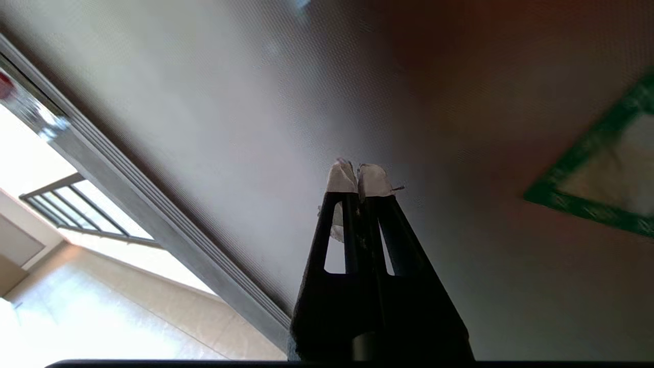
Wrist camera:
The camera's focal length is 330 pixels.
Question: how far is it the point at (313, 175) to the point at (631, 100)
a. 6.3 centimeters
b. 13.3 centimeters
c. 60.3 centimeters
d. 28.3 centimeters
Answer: d

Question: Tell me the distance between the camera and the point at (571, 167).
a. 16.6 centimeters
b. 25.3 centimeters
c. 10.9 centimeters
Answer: b

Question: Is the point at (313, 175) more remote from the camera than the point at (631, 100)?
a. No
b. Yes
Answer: b

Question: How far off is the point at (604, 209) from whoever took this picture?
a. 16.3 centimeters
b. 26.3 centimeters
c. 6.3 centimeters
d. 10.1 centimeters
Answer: b

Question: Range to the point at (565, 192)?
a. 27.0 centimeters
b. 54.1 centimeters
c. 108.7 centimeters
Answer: a

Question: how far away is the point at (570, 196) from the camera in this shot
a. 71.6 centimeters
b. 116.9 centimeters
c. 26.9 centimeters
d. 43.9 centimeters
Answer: c

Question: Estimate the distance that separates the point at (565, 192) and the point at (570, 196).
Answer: 0.5 centimeters

